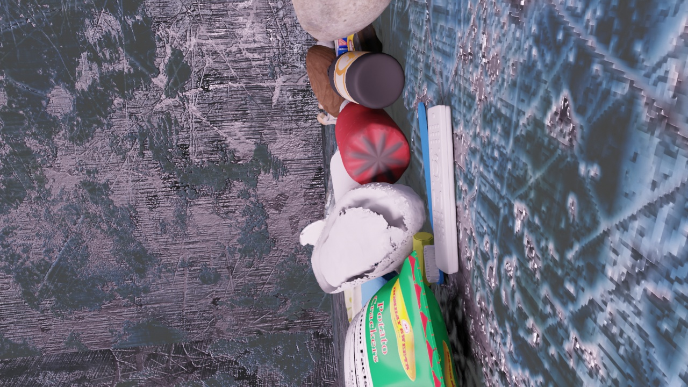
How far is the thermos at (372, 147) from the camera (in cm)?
61.8
